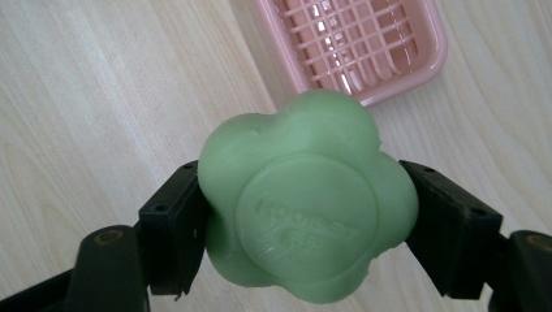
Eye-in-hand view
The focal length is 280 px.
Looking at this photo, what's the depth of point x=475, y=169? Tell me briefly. 185 mm or so.
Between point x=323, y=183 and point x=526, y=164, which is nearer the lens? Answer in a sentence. Point x=323, y=183 is closer.
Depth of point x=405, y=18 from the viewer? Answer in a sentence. That's 157 mm.
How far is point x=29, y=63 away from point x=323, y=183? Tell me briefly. Close to 204 mm.
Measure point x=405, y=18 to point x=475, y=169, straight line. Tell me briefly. Best guess: 108 mm.
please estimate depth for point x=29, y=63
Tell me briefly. About 172 mm from the camera.
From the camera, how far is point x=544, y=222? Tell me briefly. Looks like 188 mm.
